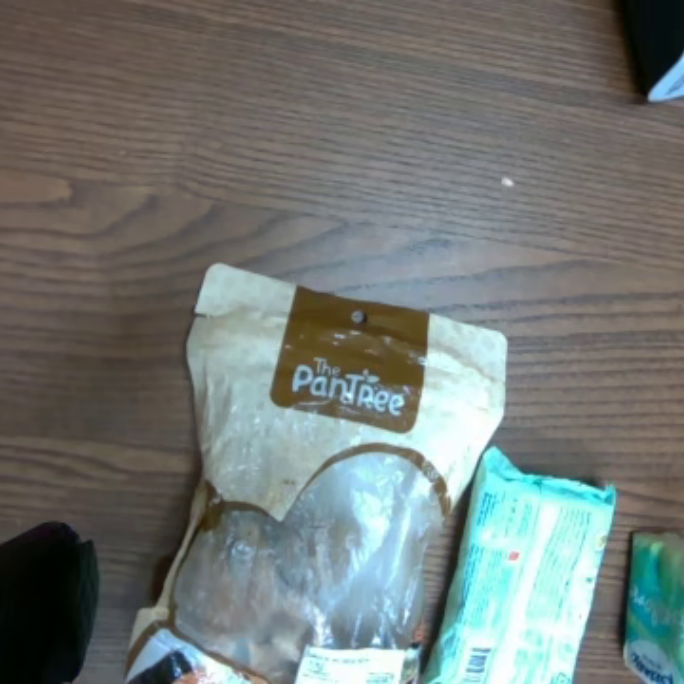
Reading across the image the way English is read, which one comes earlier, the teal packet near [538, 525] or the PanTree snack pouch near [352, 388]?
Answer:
the PanTree snack pouch
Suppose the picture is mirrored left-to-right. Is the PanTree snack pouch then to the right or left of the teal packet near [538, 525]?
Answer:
right
